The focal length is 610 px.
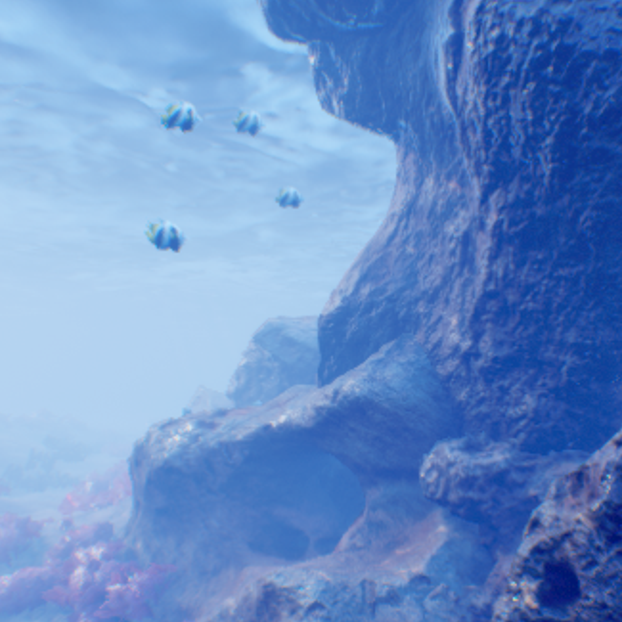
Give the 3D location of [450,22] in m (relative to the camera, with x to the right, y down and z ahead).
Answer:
(1.69, -3.38, 7.40)

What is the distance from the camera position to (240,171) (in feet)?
89.9

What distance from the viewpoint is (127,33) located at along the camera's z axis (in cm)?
1738

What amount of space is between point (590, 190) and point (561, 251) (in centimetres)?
87

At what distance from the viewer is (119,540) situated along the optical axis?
39.7 ft

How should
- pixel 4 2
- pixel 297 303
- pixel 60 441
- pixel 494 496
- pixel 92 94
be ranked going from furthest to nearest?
pixel 297 303, pixel 60 441, pixel 92 94, pixel 4 2, pixel 494 496

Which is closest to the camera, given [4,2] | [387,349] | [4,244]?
[387,349]

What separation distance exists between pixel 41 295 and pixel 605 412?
6841 centimetres

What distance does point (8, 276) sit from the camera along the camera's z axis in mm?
56488

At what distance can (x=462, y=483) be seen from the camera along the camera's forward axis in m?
7.78

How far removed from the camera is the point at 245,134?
23524 millimetres

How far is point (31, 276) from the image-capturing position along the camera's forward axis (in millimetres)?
56124

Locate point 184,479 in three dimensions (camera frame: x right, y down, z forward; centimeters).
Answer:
(-226, 312, 1130)

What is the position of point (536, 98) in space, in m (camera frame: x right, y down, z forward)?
(2.31, -2.13, 6.20)

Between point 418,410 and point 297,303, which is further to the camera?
point 297,303

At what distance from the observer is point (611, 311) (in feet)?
22.1

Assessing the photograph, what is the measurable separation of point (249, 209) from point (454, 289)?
2505 centimetres

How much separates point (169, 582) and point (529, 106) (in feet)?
31.0

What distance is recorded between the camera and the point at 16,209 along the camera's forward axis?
115 feet

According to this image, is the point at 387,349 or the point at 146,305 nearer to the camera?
the point at 387,349

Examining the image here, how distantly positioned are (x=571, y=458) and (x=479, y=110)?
14.3ft

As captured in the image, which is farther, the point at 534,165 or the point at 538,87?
the point at 534,165

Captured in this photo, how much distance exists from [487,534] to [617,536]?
346cm
